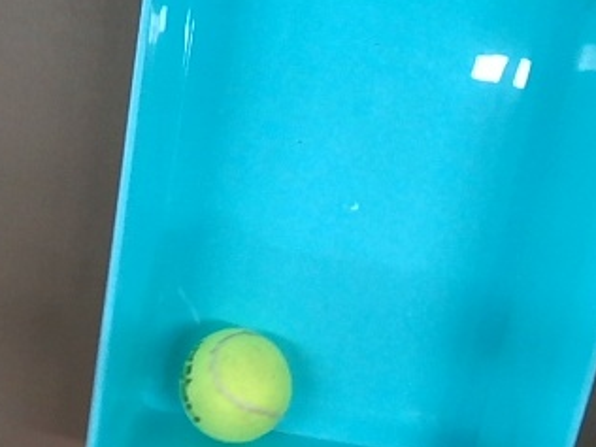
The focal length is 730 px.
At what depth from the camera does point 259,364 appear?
1.330 ft

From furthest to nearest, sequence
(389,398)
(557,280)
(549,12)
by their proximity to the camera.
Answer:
(389,398) → (549,12) → (557,280)

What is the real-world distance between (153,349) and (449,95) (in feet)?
0.769

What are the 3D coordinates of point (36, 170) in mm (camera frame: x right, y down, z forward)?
(-158, -32, 433)

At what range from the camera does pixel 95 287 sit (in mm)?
445

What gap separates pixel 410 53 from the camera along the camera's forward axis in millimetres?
434

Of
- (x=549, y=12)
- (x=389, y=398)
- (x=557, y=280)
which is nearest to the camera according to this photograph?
(x=557, y=280)

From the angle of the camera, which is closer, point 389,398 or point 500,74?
point 500,74

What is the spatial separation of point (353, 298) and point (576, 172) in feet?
0.466

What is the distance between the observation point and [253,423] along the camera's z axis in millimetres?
405

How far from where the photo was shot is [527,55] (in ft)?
1.429

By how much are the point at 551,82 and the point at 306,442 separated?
26.0cm

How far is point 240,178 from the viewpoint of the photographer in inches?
17.34

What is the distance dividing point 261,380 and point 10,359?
6.75 inches

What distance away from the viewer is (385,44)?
432mm

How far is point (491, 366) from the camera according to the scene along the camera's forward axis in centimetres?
45.5

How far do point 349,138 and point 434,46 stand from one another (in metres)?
0.069

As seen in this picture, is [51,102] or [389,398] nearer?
[51,102]

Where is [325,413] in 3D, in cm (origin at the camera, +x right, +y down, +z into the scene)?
(1.7, 12.3, 46.5)

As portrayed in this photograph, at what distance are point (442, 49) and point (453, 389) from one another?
20.5 cm

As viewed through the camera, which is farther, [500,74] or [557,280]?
[500,74]

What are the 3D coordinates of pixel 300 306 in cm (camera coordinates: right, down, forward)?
(0.1, 5.2, 45.4)

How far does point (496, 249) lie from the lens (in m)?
0.452
